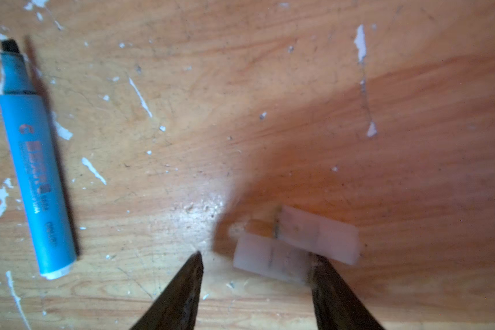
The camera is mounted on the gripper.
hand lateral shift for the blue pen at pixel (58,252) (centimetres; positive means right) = -11.3
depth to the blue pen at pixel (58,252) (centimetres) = 11.2
